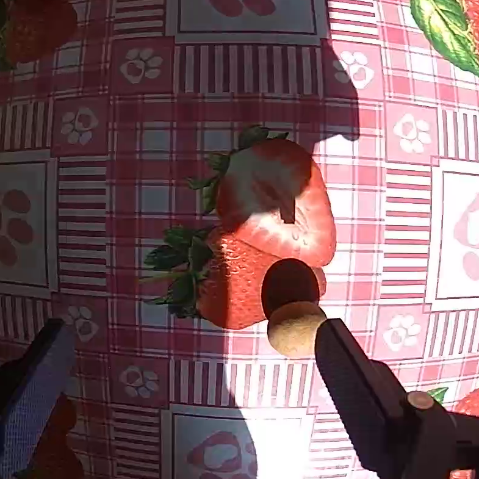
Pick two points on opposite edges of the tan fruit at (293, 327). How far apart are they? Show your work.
True span ≈ 2.3 cm
Edges: (283, 355), (304, 301)
Apparent span = √((304 − 283)² + (355 − 301)²) = 58 px
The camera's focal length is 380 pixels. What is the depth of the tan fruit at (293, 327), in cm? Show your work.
Distance = focal length × true span ÷ apparent span = 380 × 2.3 ÷ 58 = 15.1 cm
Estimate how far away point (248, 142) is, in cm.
15.6
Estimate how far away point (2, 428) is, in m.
0.06
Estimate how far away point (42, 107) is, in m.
0.17
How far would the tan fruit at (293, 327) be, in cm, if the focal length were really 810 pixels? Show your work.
Distance = focal length × true span ÷ apparent span = 810 × 2.3 ÷ 58 = 32.1 cm
